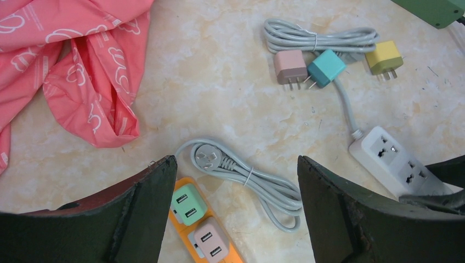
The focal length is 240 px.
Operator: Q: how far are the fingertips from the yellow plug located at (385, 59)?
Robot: About 13.4 in.
